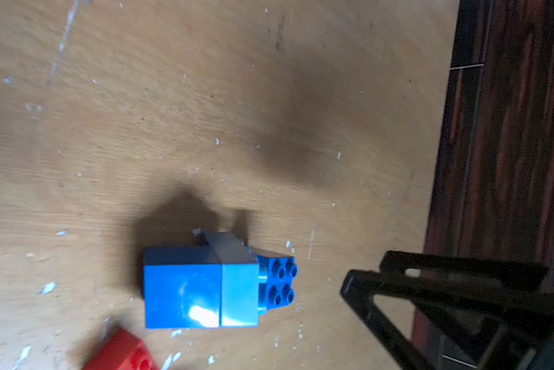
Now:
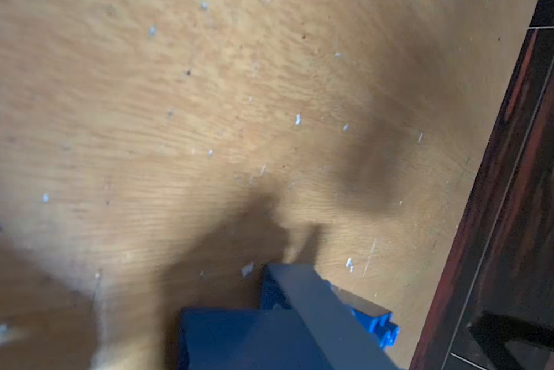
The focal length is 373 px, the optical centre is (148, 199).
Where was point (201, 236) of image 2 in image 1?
[161, 204]
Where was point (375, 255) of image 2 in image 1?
[317, 244]
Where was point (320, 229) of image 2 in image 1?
[250, 213]
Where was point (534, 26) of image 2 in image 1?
[456, 67]
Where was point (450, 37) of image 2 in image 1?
[346, 84]
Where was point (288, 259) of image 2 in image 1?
[223, 229]
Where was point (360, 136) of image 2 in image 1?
[272, 152]
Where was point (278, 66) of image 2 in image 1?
[197, 112]
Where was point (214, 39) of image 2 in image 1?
[155, 102]
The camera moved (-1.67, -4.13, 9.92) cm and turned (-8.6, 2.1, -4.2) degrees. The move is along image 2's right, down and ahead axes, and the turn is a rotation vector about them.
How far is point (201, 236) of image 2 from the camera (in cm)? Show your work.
Match in image 1: (161, 204)
Lens distortion: small
Corrected for the turn = (161, 204) rotated by (8.6, -2.1, 4.2) degrees = (149, 148)
Disparity in y = 148 - 236 = -88 px
Pixels from centre = 148 - 199 = -51 px
Depth = (focal length × move down - pixels from centre × move ahead) / disparity = (373 × (-4.13) - (-51) × 9.92) / (-88) = (-1540.49 - (-505.92)) / (-88) = -1034.57 / (-88) = 11.8 cm
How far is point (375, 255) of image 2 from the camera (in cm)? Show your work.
Match in image 1: (317, 244)
Lens distortion: small
Corrected for the turn = (317, 244) rotated by (8.6, -2.1, 4.2) degrees = (298, 199)
Disparity in x = 298 - 375 = -77 px
Pixels from centre = 298 - 148 = 150 px
Depth = (focal length × move right - pixels from centre × move ahead) / disparity = (373 × (-1.67) - 150 × 9.92) / (-77) = (-622.91 - 1488) / (-77) = -2110.91 / (-77) = 27.4 cm
